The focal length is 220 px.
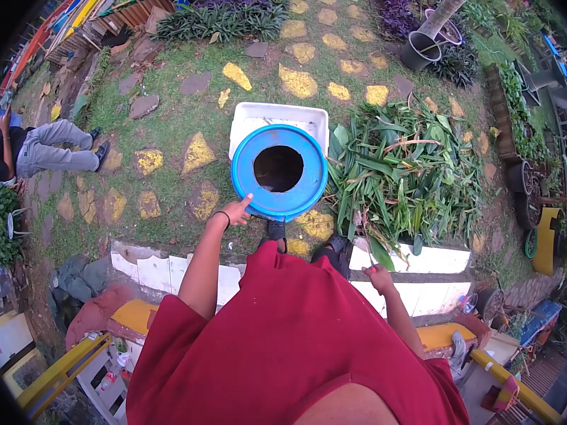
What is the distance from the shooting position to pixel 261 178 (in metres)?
1.020

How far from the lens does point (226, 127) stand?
148.4 cm

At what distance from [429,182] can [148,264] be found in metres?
2.050

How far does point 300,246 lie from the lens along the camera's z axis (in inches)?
59.65

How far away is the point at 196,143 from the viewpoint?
1439 millimetres

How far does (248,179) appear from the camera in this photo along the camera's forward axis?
0.680m

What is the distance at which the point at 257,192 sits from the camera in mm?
687

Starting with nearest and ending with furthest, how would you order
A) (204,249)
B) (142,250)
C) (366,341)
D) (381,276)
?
1. (366,341)
2. (204,249)
3. (381,276)
4. (142,250)

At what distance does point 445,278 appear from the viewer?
130.9 cm

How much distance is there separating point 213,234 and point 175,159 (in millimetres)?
1208

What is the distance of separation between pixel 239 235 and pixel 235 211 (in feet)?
3.119

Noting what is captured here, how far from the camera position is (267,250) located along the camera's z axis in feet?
2.165

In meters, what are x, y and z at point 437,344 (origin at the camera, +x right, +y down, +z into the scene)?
(1.085, 0.944, 1.047)

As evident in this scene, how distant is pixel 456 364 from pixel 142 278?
2.511 metres

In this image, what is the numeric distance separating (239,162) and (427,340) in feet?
5.425

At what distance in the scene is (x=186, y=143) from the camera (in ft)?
4.725

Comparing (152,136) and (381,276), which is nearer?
(381,276)

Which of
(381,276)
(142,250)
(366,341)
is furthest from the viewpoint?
(142,250)

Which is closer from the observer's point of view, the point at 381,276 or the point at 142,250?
the point at 381,276

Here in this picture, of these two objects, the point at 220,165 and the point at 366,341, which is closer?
the point at 366,341

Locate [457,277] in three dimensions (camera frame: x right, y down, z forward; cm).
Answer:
(145.1, 54.1, 132.9)

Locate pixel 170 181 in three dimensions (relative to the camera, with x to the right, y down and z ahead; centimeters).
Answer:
(-83.9, -23.1, 145.3)

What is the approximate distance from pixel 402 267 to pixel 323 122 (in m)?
1.192
